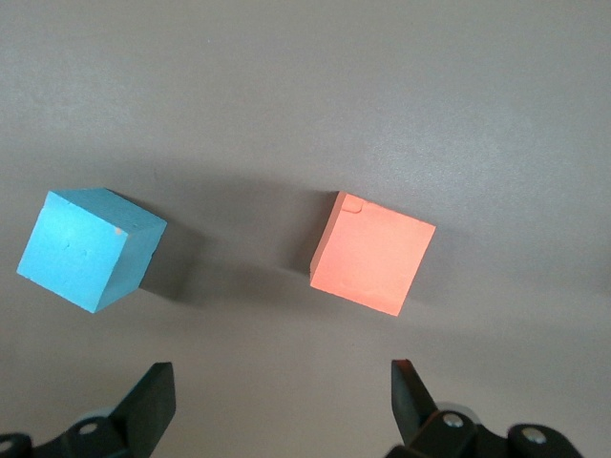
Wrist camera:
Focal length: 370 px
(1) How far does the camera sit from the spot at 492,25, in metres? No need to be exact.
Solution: About 0.26 m.
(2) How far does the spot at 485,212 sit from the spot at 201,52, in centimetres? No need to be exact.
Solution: Roughly 24 cm in a straight line.
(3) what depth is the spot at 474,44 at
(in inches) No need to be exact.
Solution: Approximately 10 in.
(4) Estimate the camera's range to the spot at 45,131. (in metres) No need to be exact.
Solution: It's 0.29 m away.
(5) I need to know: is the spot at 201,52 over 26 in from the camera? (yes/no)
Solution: no
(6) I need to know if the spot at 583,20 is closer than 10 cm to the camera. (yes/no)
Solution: no
